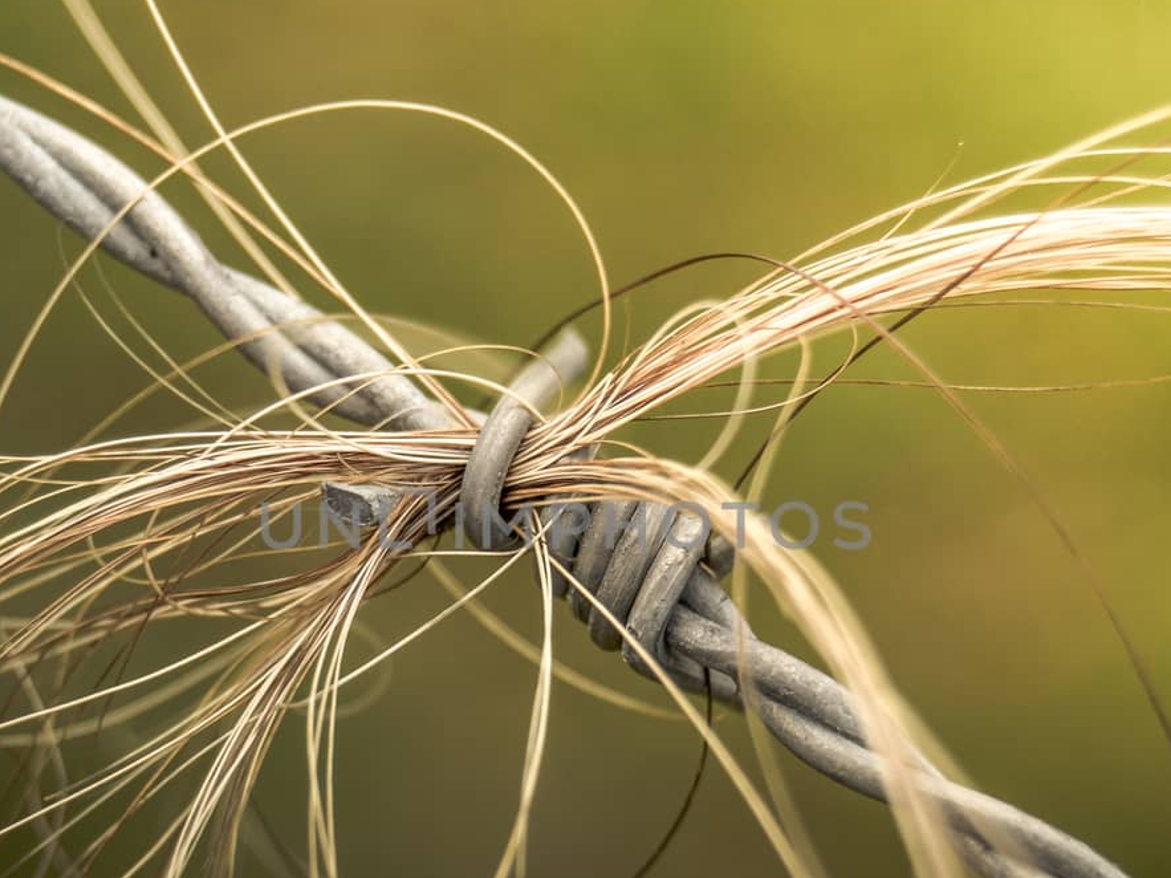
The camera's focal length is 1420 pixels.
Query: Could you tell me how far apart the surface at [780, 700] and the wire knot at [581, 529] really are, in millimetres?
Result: 13
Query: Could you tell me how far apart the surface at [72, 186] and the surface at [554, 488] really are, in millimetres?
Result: 28
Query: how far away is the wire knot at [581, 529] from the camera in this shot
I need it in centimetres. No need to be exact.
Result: 7
